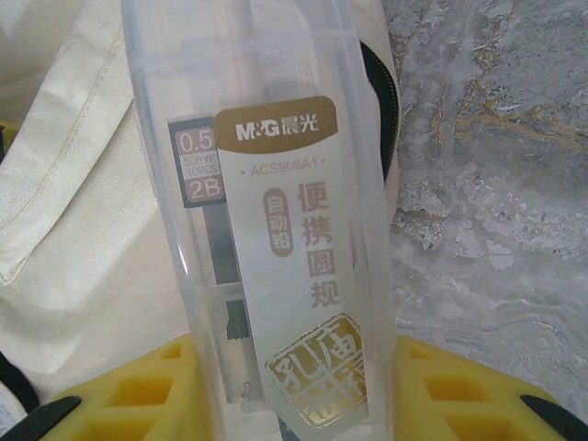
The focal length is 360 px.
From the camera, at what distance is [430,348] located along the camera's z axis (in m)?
0.08

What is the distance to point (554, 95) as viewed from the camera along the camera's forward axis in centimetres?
17.6

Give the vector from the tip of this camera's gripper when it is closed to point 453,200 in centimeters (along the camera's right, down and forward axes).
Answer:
(8.3, -4.6, 9.7)

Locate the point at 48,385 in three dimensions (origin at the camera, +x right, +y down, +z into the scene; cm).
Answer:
(-17.3, 11.5, 24.8)

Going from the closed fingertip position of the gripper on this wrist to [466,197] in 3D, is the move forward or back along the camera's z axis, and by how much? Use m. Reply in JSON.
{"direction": "forward", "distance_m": 0.095}

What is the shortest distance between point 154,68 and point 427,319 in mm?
181

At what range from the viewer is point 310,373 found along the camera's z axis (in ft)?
0.25

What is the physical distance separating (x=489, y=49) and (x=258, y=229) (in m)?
0.18

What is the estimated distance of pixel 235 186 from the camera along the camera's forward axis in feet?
0.22

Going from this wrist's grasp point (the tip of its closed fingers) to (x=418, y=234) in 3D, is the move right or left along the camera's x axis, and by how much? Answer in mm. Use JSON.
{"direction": "right", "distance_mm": 66}

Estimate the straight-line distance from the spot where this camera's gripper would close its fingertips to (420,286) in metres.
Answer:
0.12

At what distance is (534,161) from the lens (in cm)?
17.9

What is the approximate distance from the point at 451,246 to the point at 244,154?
15.8cm

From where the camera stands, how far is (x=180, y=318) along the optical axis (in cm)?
23.1

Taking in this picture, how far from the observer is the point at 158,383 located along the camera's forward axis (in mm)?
70

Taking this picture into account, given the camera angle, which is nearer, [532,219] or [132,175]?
[532,219]

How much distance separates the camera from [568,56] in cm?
17.4

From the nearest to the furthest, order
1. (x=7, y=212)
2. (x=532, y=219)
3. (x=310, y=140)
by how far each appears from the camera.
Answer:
1. (x=310, y=140)
2. (x=532, y=219)
3. (x=7, y=212)

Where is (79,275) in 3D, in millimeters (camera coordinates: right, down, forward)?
(-139, 35, 228)

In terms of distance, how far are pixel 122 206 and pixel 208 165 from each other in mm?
170

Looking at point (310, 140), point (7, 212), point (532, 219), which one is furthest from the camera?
point (7, 212)

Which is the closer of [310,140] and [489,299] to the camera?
[310,140]

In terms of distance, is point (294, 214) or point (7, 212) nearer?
point (294, 214)

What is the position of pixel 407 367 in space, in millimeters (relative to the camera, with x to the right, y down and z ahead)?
(23, 30, 73)

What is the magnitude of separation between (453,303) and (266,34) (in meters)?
0.17

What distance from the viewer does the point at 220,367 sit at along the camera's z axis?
7.7 centimetres

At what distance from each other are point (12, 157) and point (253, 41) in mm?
184
